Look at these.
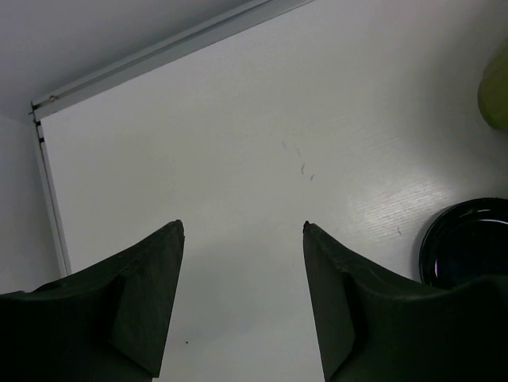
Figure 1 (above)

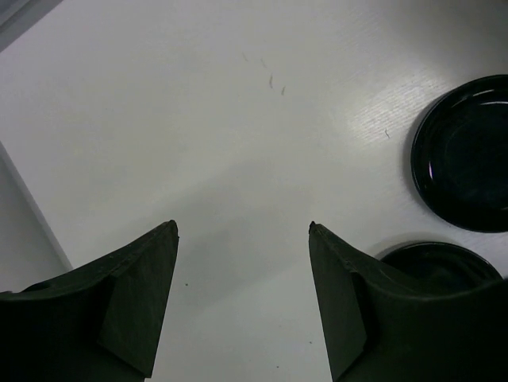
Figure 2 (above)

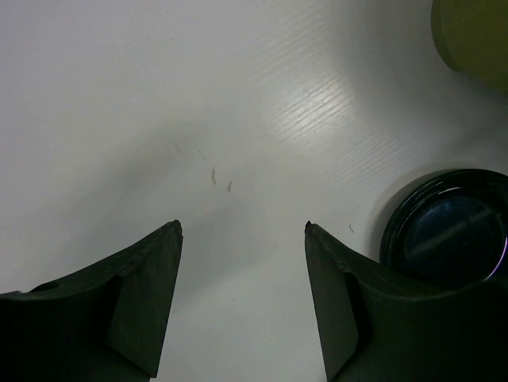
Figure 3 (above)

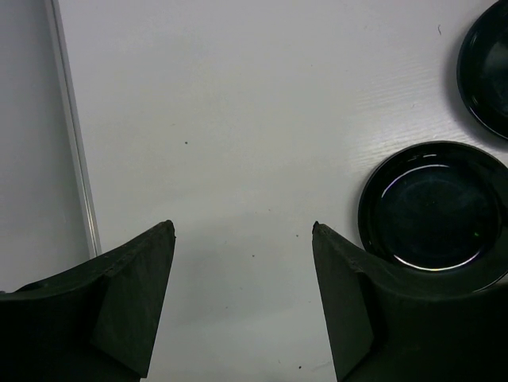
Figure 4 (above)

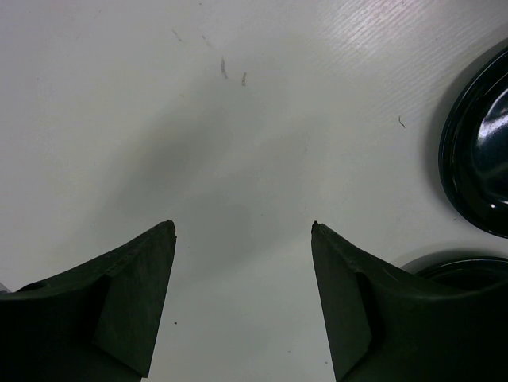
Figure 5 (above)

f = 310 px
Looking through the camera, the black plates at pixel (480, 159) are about 22.3 cm away.
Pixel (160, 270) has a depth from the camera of 12.6 cm.
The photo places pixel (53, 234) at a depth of 31.0 cm.
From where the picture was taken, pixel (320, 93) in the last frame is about 22.7 cm away.
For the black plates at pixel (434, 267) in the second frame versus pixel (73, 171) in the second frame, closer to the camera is the black plates at pixel (434, 267) in the second frame.
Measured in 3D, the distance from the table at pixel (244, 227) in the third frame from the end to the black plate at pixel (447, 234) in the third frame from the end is 18.9 cm.
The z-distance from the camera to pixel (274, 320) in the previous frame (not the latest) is 34.3 cm.
